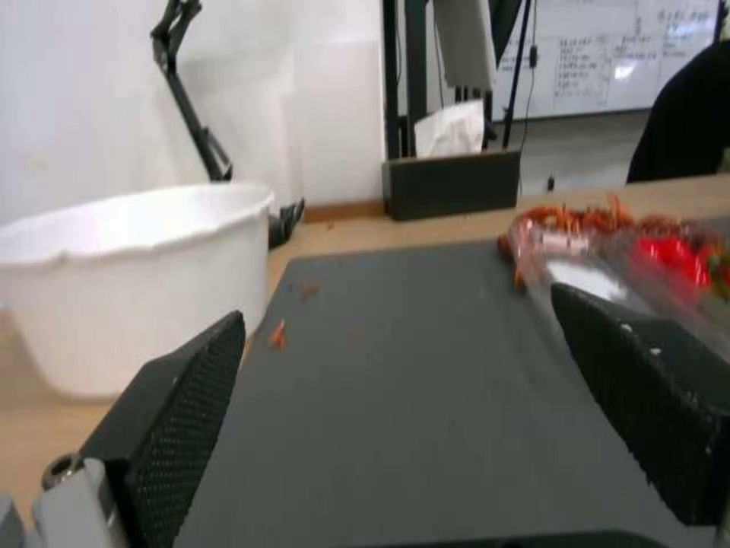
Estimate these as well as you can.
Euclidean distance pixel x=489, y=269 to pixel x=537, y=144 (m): 2.708
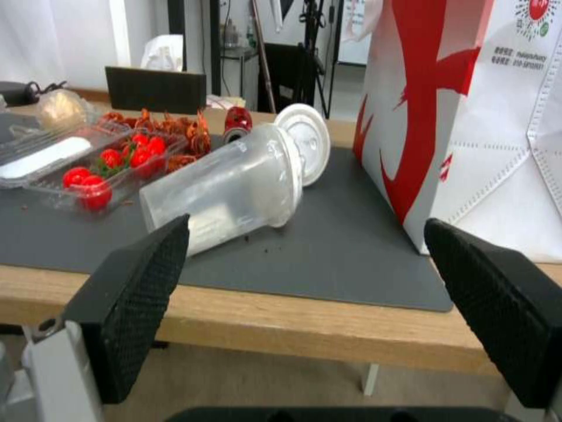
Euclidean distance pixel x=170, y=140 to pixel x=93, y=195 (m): 0.175
